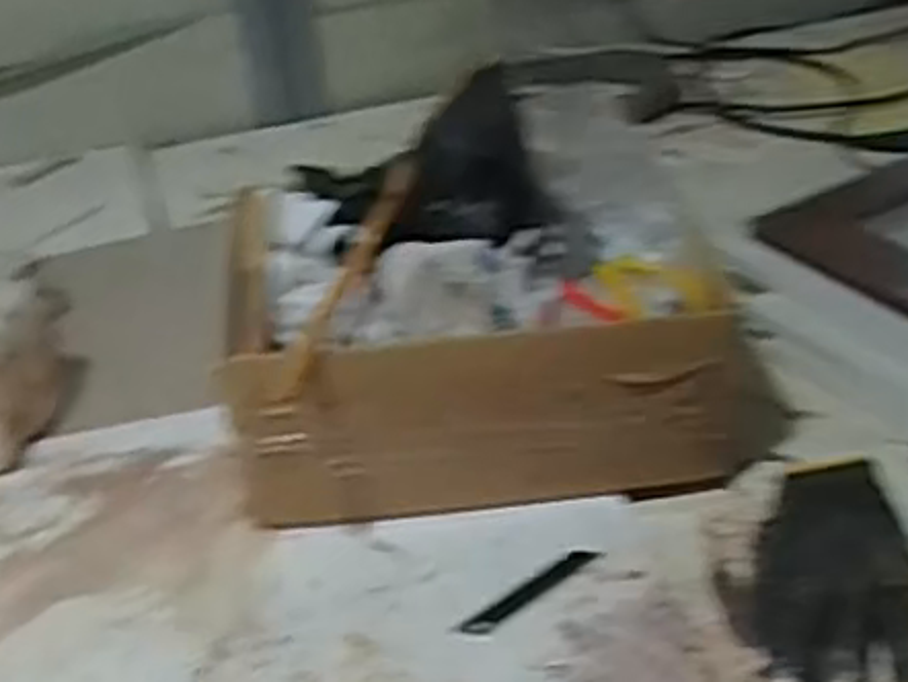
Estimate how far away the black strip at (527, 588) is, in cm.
74.9
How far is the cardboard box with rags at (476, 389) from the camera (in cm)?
85.6
